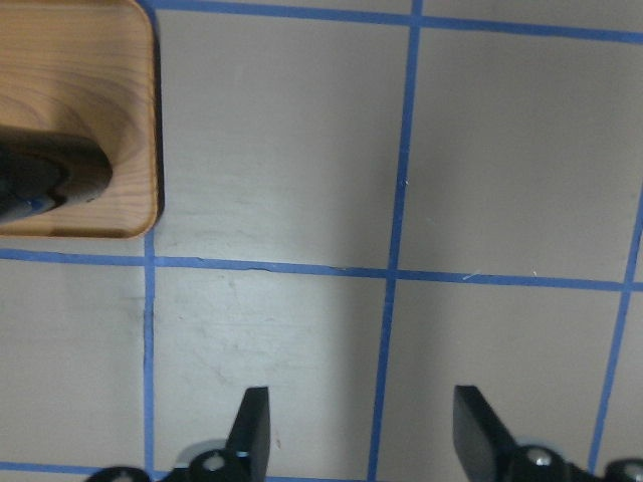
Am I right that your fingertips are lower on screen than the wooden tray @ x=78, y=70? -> Yes.
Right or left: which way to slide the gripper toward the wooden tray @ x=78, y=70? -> I'm going with left.
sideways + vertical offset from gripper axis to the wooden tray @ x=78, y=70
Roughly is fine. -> You'd move 0.24 metres left and 0.19 metres up.
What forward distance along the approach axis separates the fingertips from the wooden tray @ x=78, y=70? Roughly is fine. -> Estimated 0.29 metres.
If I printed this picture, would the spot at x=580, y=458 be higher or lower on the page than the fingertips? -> In the picture, the spot at x=580, y=458 appears lower than the fingertips.
